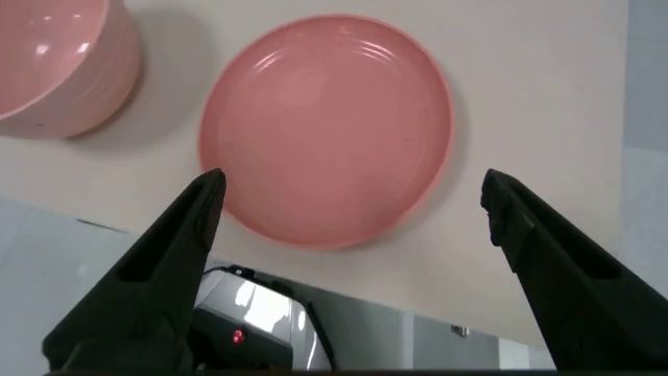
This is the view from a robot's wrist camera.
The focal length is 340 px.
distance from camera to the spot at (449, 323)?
Estimated at 0.20 m.

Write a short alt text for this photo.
A pink plate and part of a pink bowl sit on a pale table below a black gripper.

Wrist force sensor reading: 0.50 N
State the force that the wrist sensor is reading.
The wrist sensor is reading 0.50 N.

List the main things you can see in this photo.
pink plate, pink bowl, pale table, black gripper fingers

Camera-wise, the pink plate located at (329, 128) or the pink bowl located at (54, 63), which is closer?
The pink plate is in front.

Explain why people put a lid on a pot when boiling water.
A lid keeps the heat in, so the water boils faster.

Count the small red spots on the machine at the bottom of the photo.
There is one small red spot.

